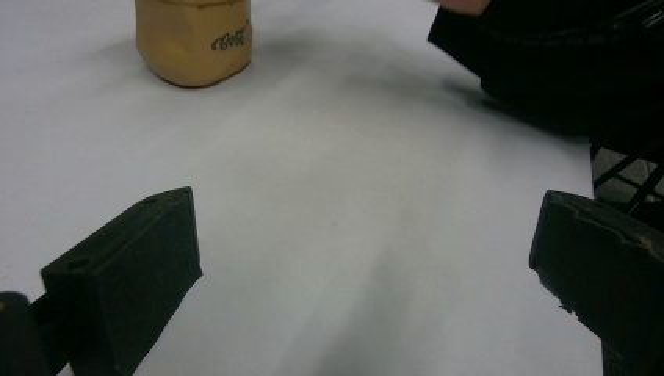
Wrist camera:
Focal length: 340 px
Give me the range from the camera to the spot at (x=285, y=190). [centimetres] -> 20.2 cm.
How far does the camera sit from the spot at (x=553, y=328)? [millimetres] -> 172 mm.
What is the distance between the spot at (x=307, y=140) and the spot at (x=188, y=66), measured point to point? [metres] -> 0.097 m.
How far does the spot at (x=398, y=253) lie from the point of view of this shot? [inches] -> 7.3 in.
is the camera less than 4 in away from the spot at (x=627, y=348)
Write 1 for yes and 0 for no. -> 1
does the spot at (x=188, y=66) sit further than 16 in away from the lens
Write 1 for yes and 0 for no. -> 0
